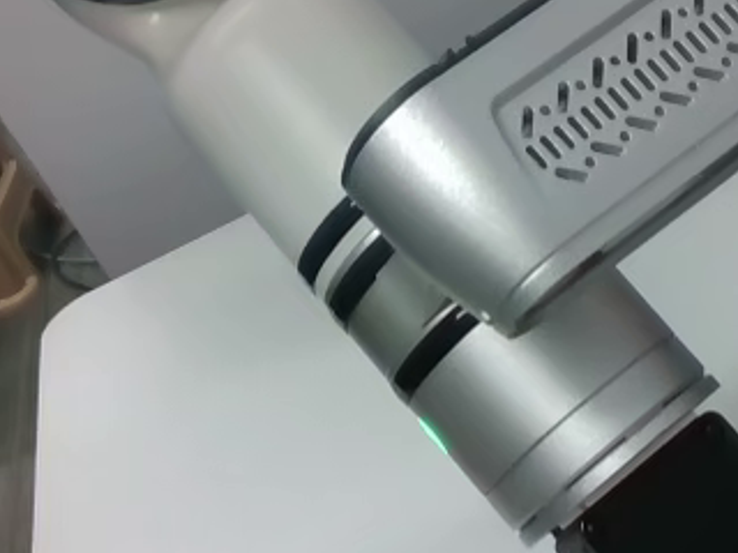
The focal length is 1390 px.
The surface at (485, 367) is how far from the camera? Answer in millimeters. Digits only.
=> 282
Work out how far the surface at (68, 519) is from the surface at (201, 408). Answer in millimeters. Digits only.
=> 76
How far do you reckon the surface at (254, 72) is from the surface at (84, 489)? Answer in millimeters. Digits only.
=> 353
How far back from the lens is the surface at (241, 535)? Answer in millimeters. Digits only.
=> 557
